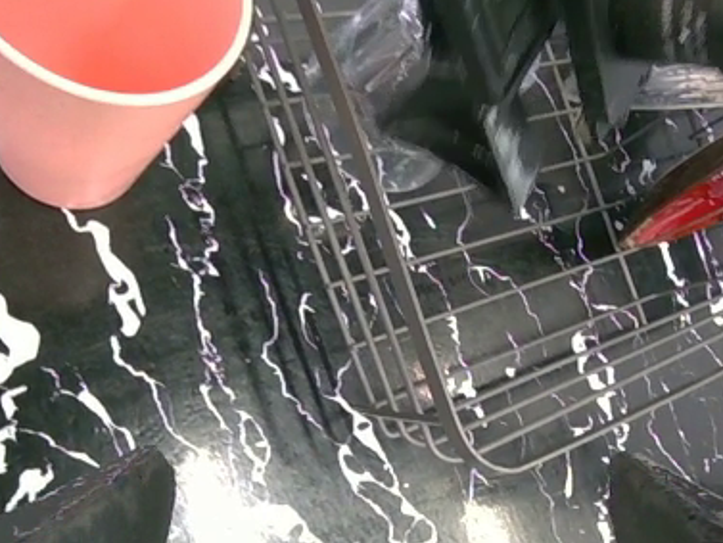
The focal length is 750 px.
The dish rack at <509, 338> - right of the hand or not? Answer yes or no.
Yes.
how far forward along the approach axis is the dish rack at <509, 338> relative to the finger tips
210 mm from the fingertips.
